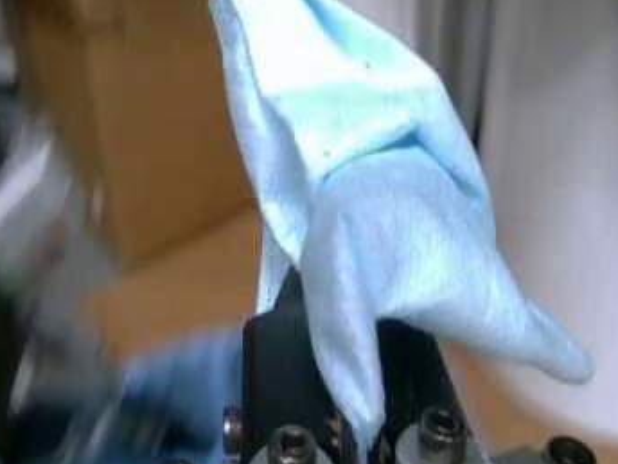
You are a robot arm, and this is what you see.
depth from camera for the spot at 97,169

951 millimeters

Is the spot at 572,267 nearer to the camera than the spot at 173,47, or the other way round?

The spot at 572,267

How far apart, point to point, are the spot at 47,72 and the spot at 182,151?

275 millimeters

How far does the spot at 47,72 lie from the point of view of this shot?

1024 millimeters

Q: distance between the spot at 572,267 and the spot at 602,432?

172 millimeters

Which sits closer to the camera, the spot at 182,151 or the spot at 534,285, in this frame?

The spot at 534,285

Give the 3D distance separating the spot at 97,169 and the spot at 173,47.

197 millimeters

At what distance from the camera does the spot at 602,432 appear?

721 millimeters

